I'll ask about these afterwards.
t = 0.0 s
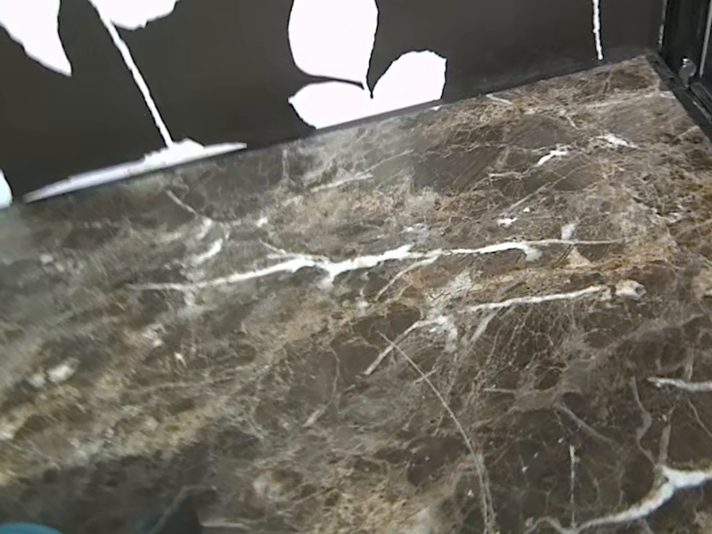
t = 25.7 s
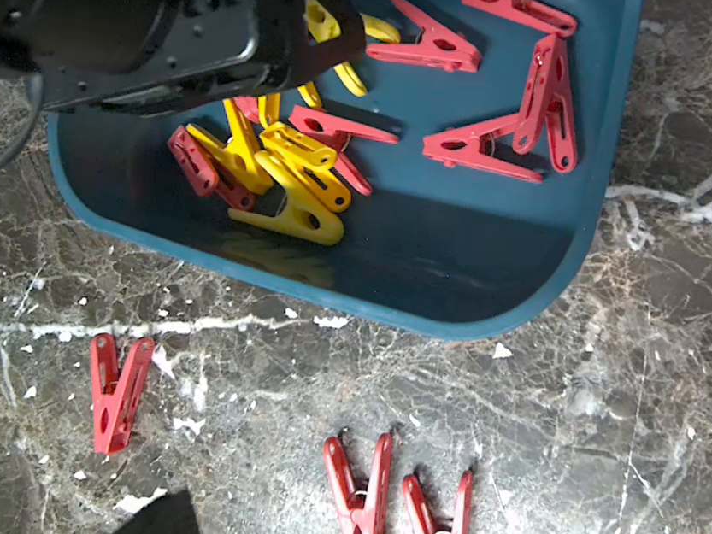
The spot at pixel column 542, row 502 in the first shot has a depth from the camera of 11 inches.
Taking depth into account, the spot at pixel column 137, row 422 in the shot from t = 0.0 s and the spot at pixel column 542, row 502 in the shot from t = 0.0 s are 9 inches apart.
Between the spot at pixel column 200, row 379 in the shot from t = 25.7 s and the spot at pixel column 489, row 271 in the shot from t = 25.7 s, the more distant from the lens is the spot at pixel column 200, row 379 in the shot from t = 25.7 s.
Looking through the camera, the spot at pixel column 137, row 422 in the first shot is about 15 inches away.
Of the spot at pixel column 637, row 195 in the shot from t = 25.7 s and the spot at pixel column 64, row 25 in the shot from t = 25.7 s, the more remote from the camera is the spot at pixel column 637, row 195 in the shot from t = 25.7 s.
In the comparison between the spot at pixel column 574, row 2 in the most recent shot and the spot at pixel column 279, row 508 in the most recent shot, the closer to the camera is the spot at pixel column 574, row 2 in the most recent shot.
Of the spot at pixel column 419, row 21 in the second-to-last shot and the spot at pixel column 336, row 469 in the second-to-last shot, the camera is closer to the spot at pixel column 336, row 469 in the second-to-last shot.
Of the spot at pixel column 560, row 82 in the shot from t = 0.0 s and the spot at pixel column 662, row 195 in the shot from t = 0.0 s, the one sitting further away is the spot at pixel column 560, row 82 in the shot from t = 0.0 s.
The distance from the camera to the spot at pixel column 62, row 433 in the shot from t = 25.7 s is 14 inches.
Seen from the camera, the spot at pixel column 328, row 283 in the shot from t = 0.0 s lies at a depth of 16 inches.
